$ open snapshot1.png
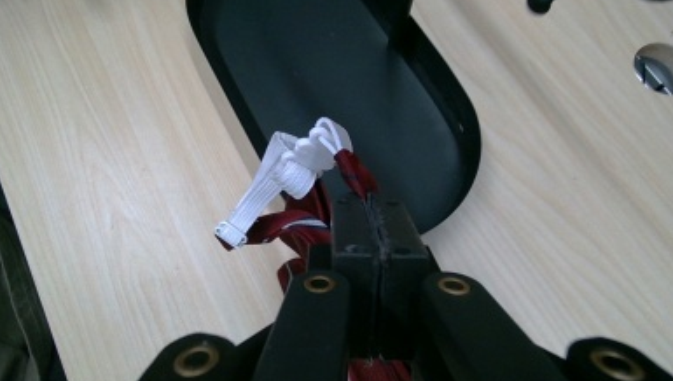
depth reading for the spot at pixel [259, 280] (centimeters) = 27
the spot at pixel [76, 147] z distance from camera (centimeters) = 30
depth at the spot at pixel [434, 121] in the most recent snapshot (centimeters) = 31
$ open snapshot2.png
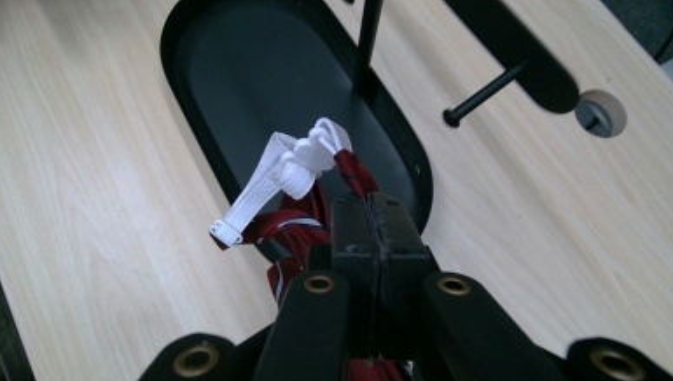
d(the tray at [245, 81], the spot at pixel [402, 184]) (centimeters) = 17
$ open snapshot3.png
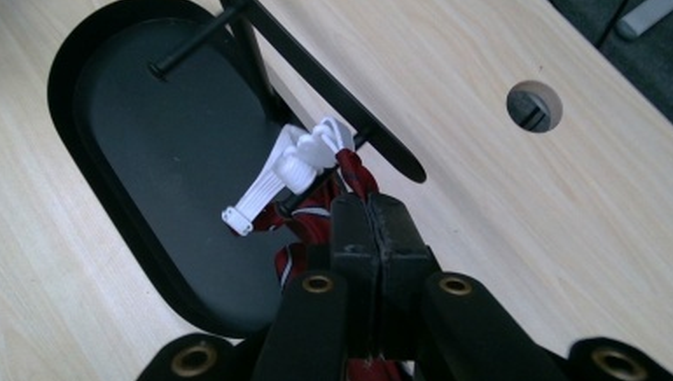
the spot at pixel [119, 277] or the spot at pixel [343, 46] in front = spot at pixel [119, 277]
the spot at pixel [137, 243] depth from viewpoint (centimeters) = 29
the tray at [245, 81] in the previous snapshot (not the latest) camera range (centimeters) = 34
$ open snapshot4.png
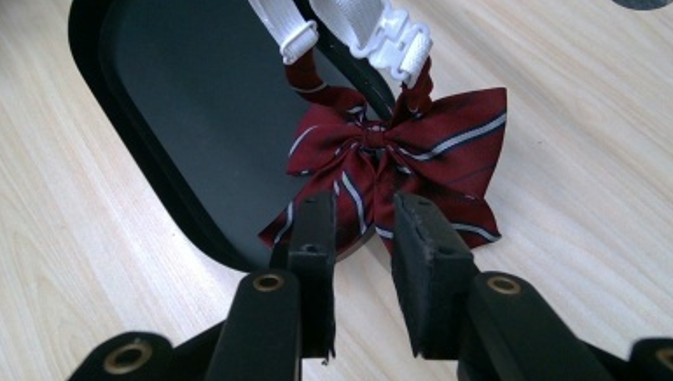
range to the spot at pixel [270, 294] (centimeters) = 7
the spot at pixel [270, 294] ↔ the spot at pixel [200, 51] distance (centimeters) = 27
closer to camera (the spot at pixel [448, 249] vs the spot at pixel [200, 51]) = spot at pixel [448, 249]
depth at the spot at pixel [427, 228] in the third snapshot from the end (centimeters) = 32
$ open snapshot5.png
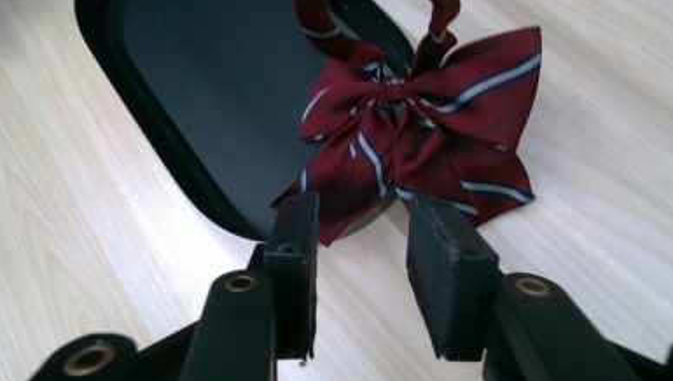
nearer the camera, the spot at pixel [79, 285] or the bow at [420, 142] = bow at [420, 142]
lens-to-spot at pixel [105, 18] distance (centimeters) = 30
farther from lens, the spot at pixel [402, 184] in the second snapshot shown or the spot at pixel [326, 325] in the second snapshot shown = spot at pixel [402, 184] in the second snapshot shown
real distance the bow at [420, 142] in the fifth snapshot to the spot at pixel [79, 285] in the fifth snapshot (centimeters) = 24
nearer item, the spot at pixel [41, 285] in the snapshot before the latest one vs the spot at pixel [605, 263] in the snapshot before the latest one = spot at pixel [605, 263] in the snapshot before the latest one
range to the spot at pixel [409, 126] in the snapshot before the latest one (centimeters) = 20
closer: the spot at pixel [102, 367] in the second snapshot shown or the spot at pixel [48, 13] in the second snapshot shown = spot at pixel [102, 367] in the second snapshot shown
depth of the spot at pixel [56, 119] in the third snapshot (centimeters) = 30
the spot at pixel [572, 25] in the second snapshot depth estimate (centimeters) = 38
